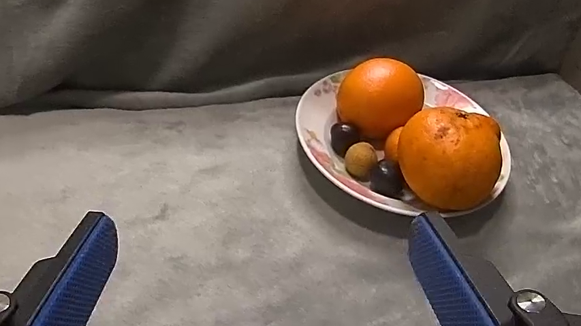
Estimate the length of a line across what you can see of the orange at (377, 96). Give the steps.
True span ≈ 6.8 cm
Edge pixels: (348, 123), (410, 67)
Span in pixels = √((410 - 348)² + (123 - 67)²) = 84 px
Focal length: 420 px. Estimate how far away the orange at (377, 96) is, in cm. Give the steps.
Distance = focal length · true span / span in pixels = 420 · 6.8 / 84 = 34.0 cm
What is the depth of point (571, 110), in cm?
39.9
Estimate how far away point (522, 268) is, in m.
0.235
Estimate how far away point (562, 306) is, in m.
0.202
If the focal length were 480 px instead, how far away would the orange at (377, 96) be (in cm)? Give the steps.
Distance = focal length · true span / span in pixels = 480 · 6.8 / 84 = 38.9 cm
